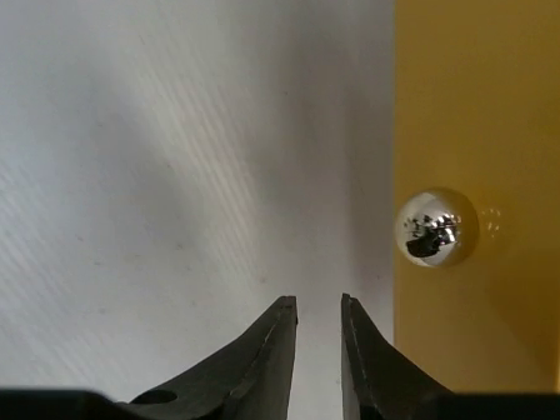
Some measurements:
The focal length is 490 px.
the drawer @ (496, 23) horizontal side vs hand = Right.
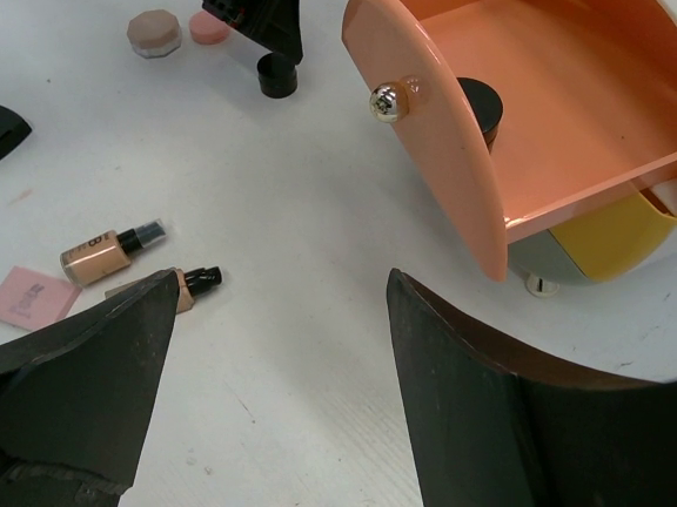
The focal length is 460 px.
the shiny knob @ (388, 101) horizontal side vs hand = Right.
